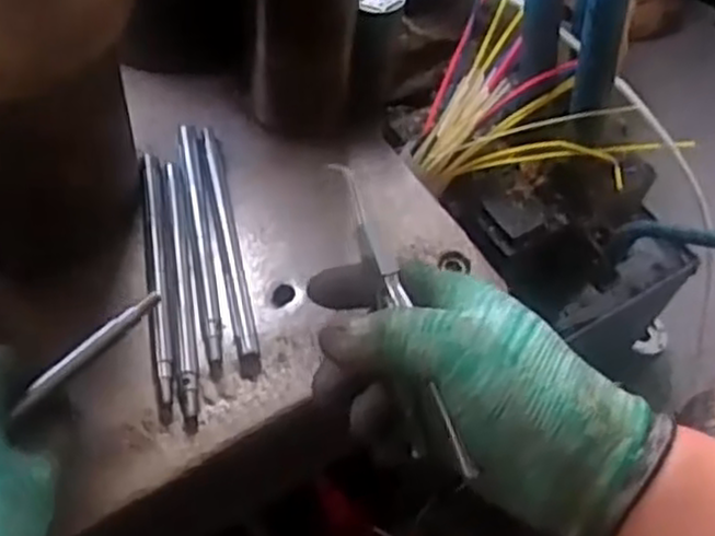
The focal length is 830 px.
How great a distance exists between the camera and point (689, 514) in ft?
1.005

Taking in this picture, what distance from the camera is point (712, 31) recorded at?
52.25 inches

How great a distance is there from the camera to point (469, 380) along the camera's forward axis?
1.029 ft

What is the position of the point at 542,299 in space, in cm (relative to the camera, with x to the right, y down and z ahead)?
(16.0, 2.7, 72.0)

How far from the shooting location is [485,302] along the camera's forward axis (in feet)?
1.132

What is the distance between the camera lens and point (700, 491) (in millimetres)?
307

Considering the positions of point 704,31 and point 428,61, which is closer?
point 428,61

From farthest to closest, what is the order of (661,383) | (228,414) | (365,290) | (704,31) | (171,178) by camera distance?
(704,31) → (661,383) → (171,178) → (228,414) → (365,290)

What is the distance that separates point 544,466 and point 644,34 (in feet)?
3.795

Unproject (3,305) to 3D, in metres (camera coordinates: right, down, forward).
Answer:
(-0.198, 0.021, 0.460)

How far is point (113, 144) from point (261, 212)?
0.311 ft

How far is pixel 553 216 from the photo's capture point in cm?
64.2

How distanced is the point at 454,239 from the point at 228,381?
6.41 inches

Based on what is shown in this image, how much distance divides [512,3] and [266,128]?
213 mm

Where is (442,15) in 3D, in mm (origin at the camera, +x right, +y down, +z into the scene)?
(73, -215, 708)

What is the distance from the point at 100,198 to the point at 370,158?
17.1 cm

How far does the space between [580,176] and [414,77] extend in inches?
6.62

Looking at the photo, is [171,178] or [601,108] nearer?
[171,178]

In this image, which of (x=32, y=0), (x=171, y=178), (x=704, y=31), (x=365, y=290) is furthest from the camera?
(x=704, y=31)

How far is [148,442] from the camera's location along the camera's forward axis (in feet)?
1.354

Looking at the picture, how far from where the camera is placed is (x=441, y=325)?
0.324 metres

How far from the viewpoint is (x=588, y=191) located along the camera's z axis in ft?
2.104

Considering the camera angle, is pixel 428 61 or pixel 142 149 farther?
pixel 428 61
